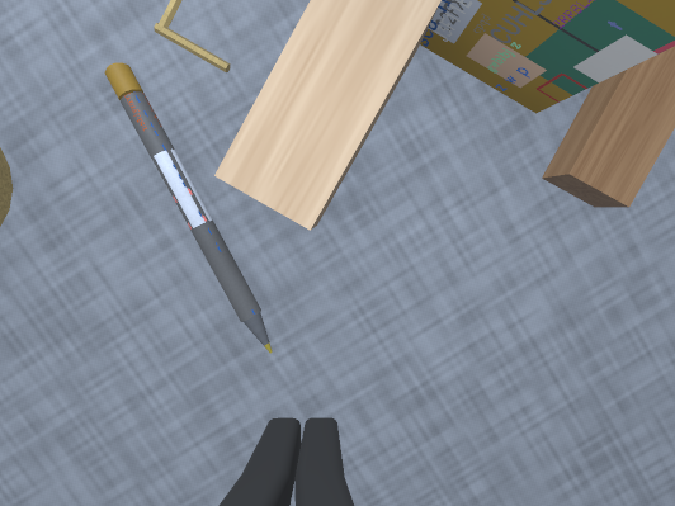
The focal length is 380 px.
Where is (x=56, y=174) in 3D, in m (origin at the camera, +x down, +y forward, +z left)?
(-0.030, 0.145, 0.105)

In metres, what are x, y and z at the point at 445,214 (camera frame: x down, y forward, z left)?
(-0.015, 0.146, -0.043)

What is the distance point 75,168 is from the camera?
5.70 inches

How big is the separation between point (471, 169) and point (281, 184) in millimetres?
77

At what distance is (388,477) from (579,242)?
122mm

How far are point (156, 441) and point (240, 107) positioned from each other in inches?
5.35

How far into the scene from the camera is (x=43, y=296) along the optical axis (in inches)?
5.93

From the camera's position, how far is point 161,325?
15.2 centimetres

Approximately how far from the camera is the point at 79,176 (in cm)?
14.5

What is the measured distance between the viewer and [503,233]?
14.6 cm

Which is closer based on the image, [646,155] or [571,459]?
[646,155]

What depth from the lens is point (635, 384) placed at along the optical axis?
15.3cm

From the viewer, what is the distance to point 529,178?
14.4 centimetres

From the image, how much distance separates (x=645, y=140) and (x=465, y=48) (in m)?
0.069

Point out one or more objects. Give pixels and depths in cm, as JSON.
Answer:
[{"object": "hex key", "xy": [175, 4], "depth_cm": 13.5}, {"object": "block", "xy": [628, 126], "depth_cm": 12.4}, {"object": "pen", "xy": [187, 198], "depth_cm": 13.7}]

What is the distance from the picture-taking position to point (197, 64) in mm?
140
